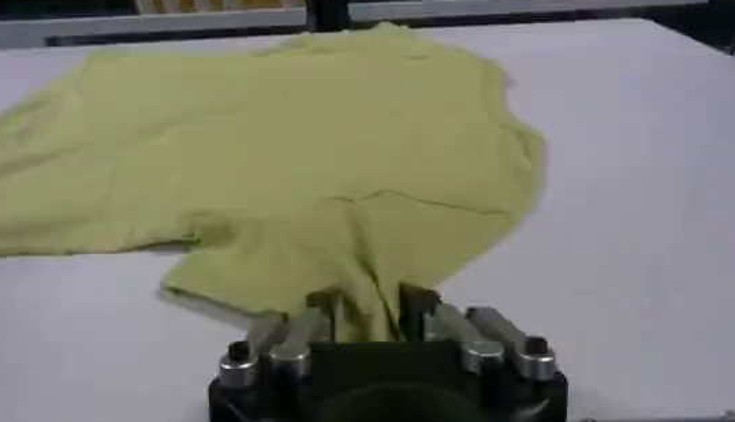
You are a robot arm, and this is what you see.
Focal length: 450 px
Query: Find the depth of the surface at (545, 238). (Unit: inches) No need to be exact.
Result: 10in.
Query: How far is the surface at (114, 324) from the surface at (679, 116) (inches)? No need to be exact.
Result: 17in.
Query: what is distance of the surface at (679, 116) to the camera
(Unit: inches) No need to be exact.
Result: 14in.
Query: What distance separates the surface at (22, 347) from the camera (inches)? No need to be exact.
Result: 8in.
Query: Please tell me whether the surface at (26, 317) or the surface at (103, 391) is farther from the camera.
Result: The surface at (26, 317).
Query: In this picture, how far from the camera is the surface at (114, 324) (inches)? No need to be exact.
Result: 9in.
